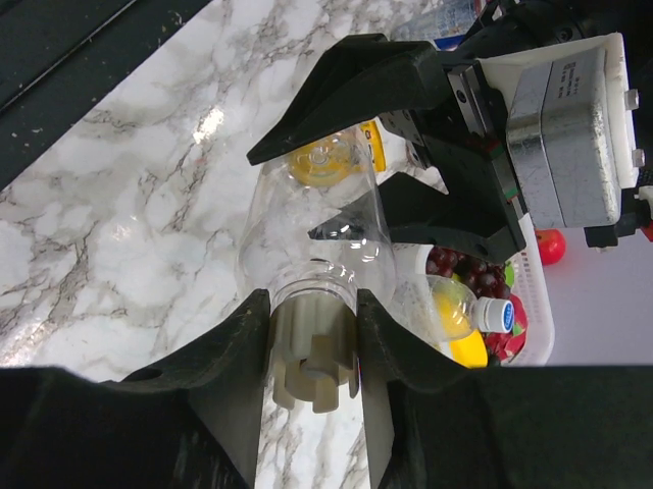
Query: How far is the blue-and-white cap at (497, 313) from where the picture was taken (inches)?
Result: 13.8
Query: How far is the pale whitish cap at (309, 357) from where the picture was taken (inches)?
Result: 4.8
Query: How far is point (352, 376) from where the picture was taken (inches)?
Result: 5.1
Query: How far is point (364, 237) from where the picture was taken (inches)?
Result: 6.5
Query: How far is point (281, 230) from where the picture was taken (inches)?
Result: 6.6
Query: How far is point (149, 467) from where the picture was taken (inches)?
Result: 2.2
